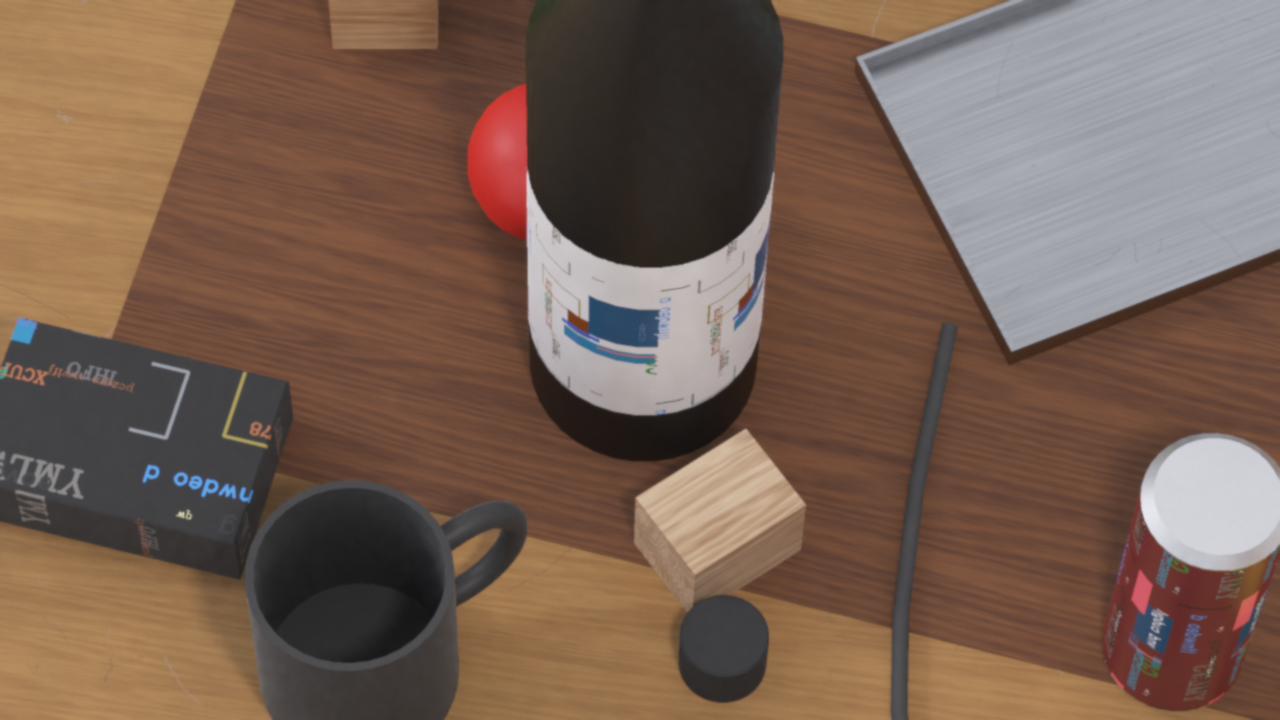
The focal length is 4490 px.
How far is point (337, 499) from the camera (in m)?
1.619
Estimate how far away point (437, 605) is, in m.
1.662
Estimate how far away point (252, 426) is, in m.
1.682
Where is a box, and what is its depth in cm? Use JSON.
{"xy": [137, 447], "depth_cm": 167.7}
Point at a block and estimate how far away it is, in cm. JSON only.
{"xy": [719, 521], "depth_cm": 165.9}
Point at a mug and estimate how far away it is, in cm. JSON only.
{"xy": [366, 601], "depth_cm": 168.1}
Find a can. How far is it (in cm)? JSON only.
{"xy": [1194, 572], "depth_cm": 155.9}
